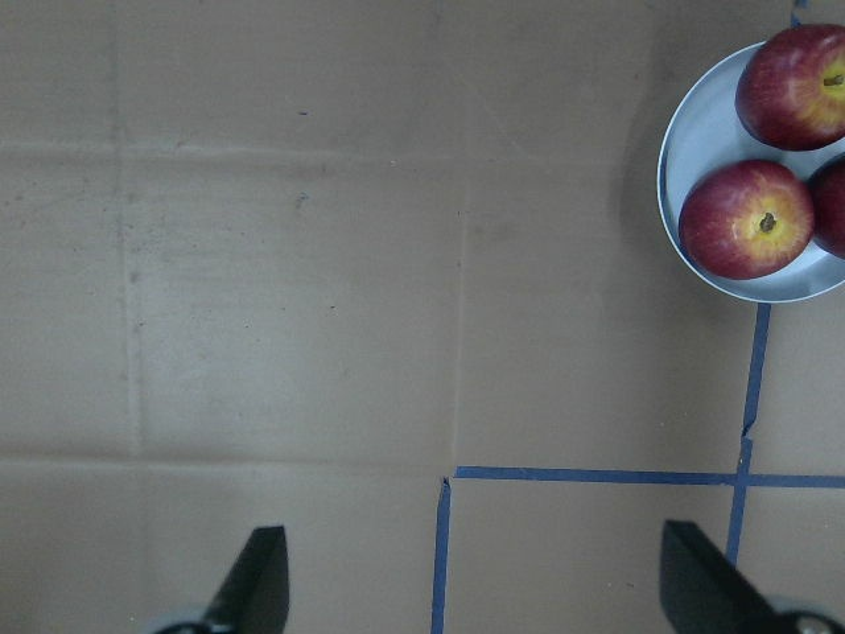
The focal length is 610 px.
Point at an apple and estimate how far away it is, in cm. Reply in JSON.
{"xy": [790, 89], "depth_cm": 37.6}
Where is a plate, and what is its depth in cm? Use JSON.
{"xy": [705, 138], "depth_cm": 44.2}
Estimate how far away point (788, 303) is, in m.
0.469
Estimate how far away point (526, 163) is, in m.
0.449
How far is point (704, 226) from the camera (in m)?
0.411
